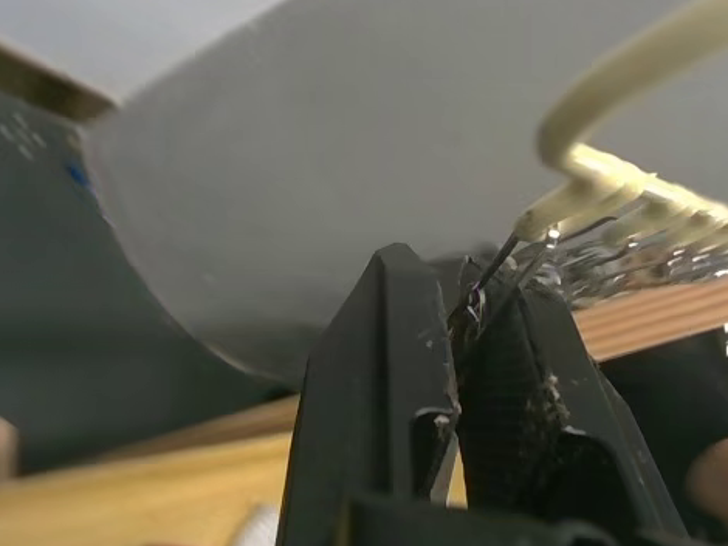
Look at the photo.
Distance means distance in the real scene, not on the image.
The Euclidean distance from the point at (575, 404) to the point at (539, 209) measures 2.8 centimeters.
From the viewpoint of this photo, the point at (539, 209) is 8.0 centimeters away.
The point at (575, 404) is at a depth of 6.3 centimeters.
